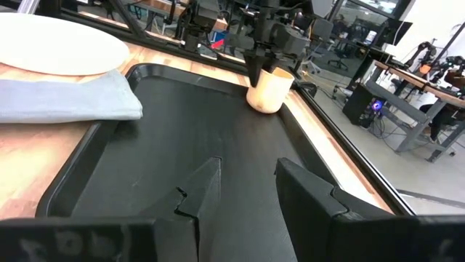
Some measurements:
Q1. How far should I advance the hand so its fingertips are level with the black tray at (x=134, y=156) in centimetres? Return JSON.
A1. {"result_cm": 17.3}

Q2. Test item: indicate whether the black tray at (x=134, y=156) is located left or right of the gripper. Return JSON.
A2. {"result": "left"}

